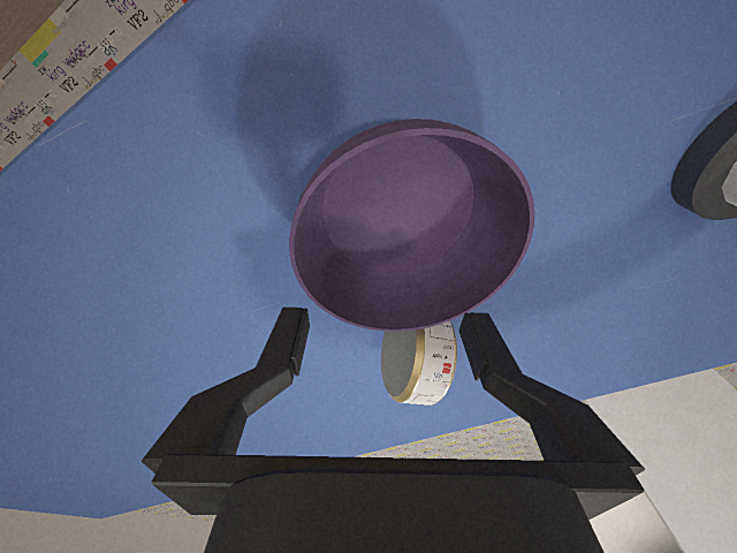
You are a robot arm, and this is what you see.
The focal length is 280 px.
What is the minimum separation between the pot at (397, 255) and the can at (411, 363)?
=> Around 0.005 metres
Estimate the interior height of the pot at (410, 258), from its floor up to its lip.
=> Around 0.050 metres
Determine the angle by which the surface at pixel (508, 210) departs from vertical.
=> Around 10°
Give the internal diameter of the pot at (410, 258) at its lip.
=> Around 0.131 metres
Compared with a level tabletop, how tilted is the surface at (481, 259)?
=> Around 77°
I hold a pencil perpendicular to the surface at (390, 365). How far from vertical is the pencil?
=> Around 90°
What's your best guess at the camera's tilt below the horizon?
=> Around 48°
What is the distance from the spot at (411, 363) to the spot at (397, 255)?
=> Around 0.083 metres
